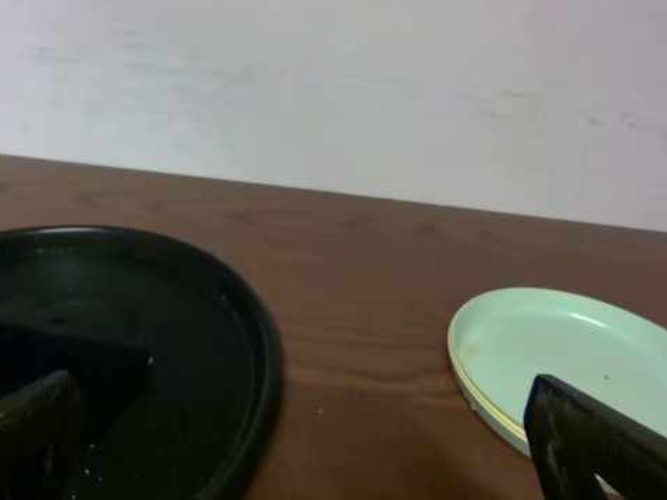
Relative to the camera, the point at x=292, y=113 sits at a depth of 57.1 cm.
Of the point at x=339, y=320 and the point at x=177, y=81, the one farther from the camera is the point at x=177, y=81.
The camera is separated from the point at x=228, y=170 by 61.6 cm.
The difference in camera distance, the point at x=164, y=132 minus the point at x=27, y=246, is 20.7 cm.
